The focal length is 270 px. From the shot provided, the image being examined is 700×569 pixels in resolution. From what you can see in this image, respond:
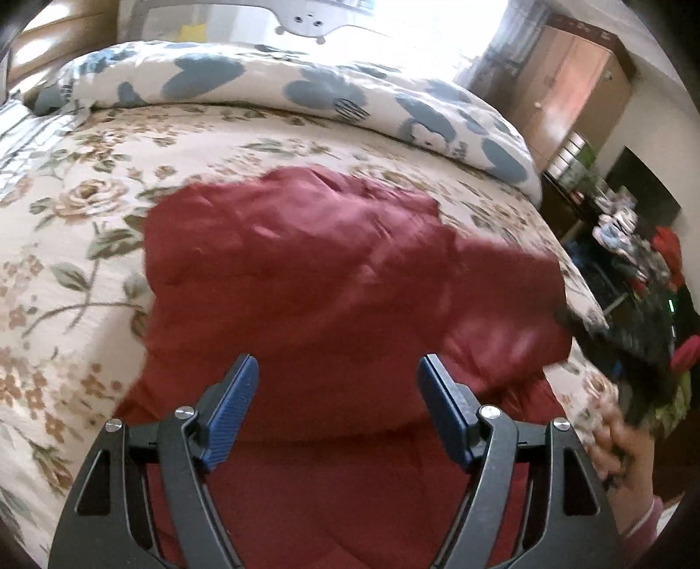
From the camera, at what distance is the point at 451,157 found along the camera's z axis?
0.78m

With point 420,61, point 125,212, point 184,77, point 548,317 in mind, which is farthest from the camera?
point 420,61

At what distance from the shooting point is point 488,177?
2.740 ft

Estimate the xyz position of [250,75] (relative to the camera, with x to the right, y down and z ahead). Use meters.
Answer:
(-0.222, -0.541, 0.508)

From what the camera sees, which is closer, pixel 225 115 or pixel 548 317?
pixel 548 317

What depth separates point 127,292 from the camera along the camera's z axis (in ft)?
0.72

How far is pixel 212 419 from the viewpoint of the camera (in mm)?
72

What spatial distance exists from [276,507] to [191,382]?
0.10 meters

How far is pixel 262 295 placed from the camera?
6.53 inches

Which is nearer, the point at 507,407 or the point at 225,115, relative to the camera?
the point at 507,407

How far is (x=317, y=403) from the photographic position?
0.16m

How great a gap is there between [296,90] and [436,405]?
732 mm

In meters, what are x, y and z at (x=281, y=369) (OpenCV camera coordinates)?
(-0.034, 0.052, 0.162)

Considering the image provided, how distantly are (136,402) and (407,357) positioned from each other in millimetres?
198

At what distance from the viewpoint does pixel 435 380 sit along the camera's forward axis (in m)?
0.09

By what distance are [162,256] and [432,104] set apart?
91.5cm

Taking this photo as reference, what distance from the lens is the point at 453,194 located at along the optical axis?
58.7 cm
